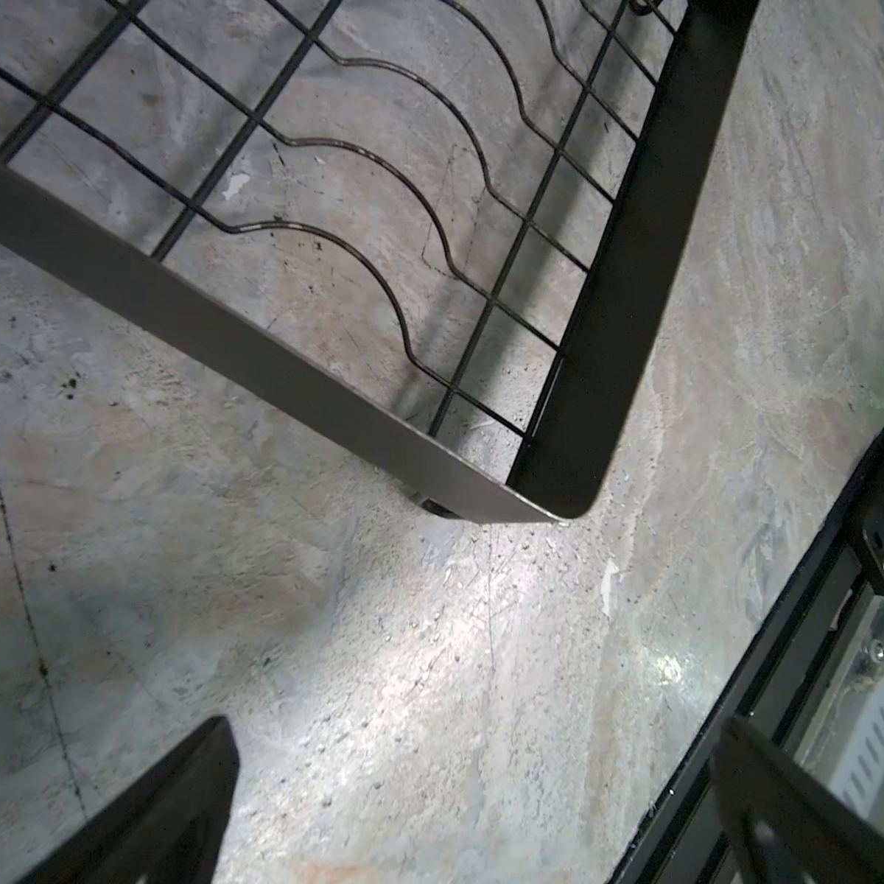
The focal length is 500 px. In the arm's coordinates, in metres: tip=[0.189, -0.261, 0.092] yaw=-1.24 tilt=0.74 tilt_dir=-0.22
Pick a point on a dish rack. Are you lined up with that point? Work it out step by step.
Dish rack: pixel (309, 34)
Spot straight below the gripper: (369, 643)
Error right in the image ≈ -0.029 m
Error up in the image ≈ 0.196 m
Image right, in the arm's axes = (cos(yaw), sin(yaw)) = (cos(-1.24), sin(-1.24)) = (0.325, -0.946)
Image up, in the arm's axes = (-sin(yaw), cos(yaw)) = (0.946, 0.325)
Move = error right × image right + error up × image up = -0.029 × (0.325, -0.946) + 0.196 × (0.946, 0.325) = (0.176, 0.091) m
New position = tip + move = (0.189, -0.261) + (0.176, 0.091) = (0.365, -0.170) m
Length of the move = √(0.176² + 0.091²) = 0.198 m
Lined up (within 0.02 m)? 0.198 ≥ 0.02, so no
